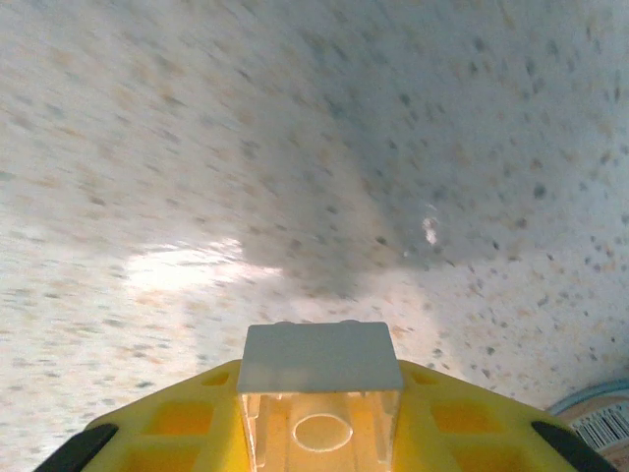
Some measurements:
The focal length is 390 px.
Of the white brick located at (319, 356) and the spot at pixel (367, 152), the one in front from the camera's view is the white brick located at (319, 356).
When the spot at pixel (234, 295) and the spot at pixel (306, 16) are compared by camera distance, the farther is the spot at pixel (234, 295).
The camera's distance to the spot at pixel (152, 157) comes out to 106 millimeters.
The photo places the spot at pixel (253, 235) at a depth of 116 millimeters.
